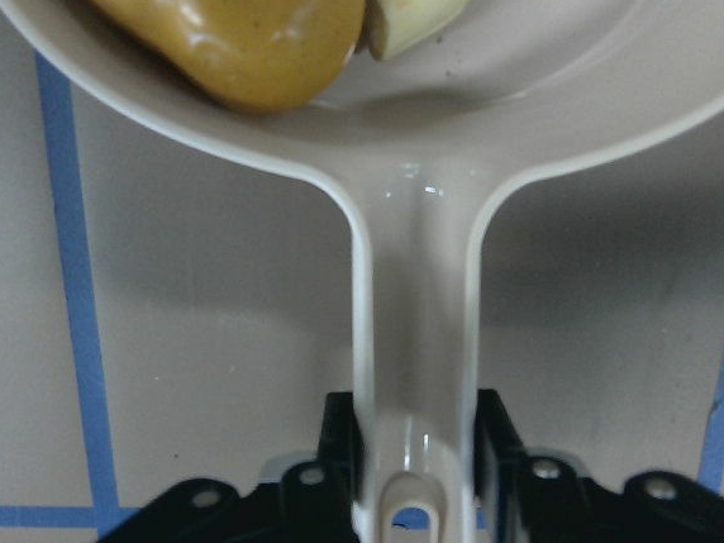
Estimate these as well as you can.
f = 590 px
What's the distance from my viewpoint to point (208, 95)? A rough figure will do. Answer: 15 centimetres
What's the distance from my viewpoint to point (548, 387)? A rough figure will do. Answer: 22 centimetres
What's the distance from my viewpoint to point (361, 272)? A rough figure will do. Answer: 14 centimetres
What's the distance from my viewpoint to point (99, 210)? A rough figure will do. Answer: 20 centimetres
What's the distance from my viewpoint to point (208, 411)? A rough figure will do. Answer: 22 centimetres
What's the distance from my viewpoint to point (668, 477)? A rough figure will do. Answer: 10 centimetres
